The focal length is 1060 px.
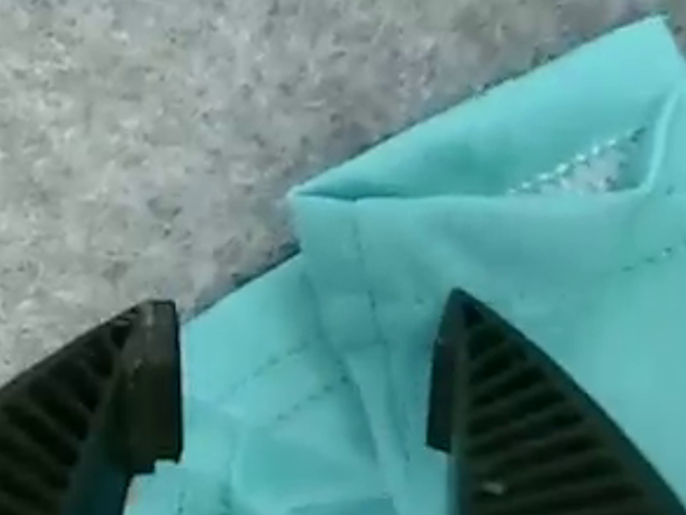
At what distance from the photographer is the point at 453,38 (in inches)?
5.84

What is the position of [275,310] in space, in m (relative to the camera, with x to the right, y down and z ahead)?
(-0.010, 0.007, 0.152)

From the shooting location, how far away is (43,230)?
6.07 inches

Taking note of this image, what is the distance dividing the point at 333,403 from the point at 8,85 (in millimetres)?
64

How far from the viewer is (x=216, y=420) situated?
15.2cm

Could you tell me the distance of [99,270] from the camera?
0.158 metres

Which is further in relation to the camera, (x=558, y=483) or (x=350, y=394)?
(x=350, y=394)

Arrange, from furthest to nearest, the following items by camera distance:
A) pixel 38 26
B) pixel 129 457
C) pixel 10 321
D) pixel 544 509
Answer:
pixel 10 321, pixel 38 26, pixel 129 457, pixel 544 509

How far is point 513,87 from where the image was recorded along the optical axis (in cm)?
13.6

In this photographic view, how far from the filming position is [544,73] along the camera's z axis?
135 millimetres

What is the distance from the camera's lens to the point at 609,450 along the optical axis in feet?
0.344

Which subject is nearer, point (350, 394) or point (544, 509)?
point (544, 509)

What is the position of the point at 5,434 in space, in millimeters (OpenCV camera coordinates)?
(-33, 17, 103)

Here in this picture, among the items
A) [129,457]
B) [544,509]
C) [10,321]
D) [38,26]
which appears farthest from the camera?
[10,321]

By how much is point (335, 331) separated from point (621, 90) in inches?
1.86

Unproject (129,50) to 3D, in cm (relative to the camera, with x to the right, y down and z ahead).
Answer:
(-2.9, -2.8, 14.3)

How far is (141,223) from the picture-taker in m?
0.156

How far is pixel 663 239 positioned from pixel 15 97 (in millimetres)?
87

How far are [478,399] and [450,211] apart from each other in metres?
0.029

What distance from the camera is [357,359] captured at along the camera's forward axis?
14.5cm

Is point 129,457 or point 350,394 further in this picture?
point 350,394
